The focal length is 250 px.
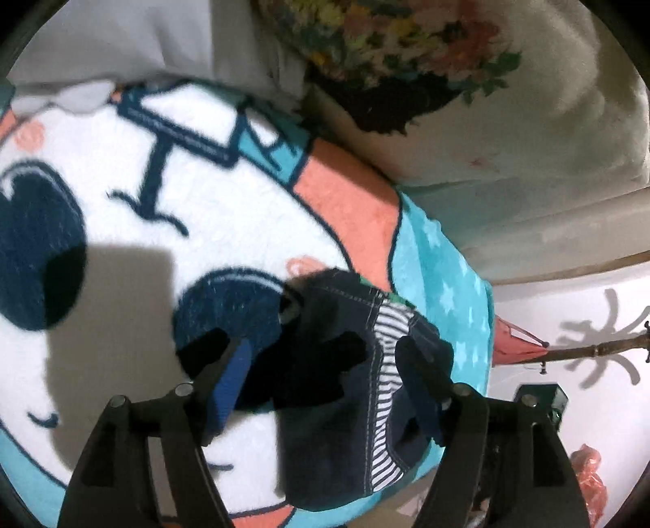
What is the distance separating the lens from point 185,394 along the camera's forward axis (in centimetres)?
6.7

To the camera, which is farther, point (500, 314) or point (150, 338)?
point (500, 314)

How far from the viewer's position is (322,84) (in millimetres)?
150

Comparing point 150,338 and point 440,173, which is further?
point 440,173

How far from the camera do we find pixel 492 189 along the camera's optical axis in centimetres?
28.6

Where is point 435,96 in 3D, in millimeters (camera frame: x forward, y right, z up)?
(114, 69, 108)

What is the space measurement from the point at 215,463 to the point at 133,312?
0.339 feet

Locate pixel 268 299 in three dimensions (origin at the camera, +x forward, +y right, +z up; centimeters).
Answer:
(16.2, -3.6, -1.8)

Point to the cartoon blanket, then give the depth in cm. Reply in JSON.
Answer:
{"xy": [162, 227], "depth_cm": 12.1}

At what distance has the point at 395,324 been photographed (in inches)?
6.43

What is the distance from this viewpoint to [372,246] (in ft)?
0.784

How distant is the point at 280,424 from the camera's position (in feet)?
0.481

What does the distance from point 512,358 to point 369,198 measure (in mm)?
874

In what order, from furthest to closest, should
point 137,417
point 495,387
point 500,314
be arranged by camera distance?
point 500,314 > point 495,387 > point 137,417

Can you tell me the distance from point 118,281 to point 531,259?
705 millimetres

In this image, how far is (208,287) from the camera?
0.446ft

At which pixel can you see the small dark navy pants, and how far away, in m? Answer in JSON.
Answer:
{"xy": [333, 365], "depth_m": 0.144}

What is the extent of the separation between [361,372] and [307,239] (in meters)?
0.103

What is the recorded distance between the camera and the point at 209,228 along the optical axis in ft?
0.460
